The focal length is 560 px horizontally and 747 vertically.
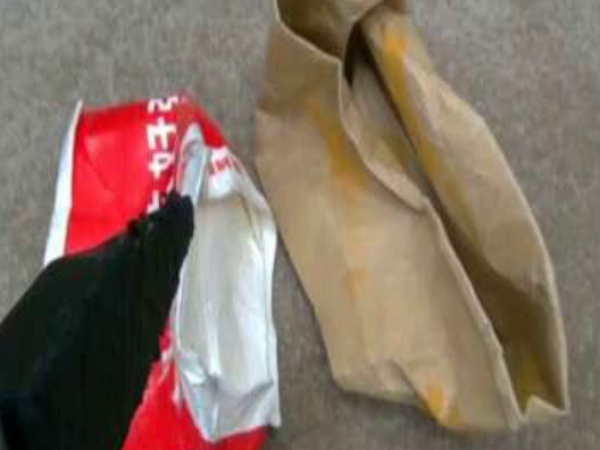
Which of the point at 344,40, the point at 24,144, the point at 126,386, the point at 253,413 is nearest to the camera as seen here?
the point at 126,386

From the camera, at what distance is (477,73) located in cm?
33.3

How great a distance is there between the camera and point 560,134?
1.047 feet

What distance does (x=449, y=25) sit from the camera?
0.35 m

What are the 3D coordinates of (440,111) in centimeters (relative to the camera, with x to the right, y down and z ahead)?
(6.0, -3.7, 23.1)

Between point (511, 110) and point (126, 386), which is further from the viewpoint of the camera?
point (511, 110)

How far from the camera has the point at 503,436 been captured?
0.24 m

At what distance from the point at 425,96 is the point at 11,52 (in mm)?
219

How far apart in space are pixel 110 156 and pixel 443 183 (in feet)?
0.48

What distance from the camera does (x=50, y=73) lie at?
0.31 metres

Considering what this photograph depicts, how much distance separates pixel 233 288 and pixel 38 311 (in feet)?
0.51

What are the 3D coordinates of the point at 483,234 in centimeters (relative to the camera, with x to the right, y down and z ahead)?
(7.5, 0.3, 21.9)

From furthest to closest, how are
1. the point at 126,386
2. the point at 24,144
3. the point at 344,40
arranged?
the point at 24,144, the point at 344,40, the point at 126,386

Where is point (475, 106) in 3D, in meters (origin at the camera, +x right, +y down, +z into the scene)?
(0.106, -0.054, 0.322)

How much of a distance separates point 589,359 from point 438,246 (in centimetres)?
10.0

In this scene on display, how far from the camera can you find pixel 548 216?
29.4 cm

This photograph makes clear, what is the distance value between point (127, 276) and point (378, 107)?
175 millimetres

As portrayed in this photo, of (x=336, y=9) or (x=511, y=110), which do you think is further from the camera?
(x=511, y=110)

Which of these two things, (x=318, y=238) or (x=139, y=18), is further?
(x=139, y=18)

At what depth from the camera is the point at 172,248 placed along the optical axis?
117 mm

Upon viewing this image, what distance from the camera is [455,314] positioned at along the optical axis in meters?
0.23

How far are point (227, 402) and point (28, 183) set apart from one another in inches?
5.48

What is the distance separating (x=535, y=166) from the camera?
30.9 centimetres
